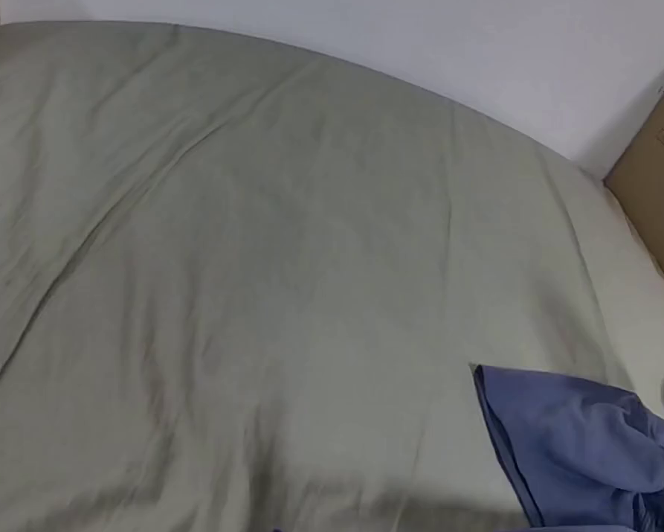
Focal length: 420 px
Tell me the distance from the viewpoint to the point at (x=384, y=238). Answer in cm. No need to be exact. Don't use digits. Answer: Thirty-nine centimetres.
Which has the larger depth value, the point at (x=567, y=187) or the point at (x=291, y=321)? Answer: The point at (x=567, y=187).
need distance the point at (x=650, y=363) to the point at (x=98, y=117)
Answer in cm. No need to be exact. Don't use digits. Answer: Seventy-one centimetres.
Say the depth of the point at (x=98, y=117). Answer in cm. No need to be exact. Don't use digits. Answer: Forty-one centimetres.
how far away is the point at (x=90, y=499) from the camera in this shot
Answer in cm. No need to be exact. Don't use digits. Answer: Sixteen centimetres.
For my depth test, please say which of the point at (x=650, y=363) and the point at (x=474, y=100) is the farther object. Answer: The point at (x=474, y=100).
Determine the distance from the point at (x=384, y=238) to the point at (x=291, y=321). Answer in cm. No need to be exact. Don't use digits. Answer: Fourteen centimetres.
